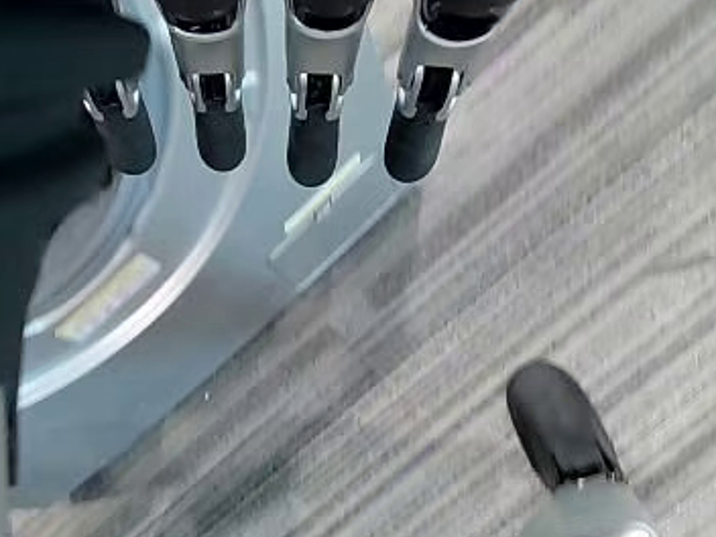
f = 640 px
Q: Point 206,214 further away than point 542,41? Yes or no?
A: no
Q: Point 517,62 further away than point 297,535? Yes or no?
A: yes
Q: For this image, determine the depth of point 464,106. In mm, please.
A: 687 millimetres
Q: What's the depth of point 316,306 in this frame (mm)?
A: 651 millimetres
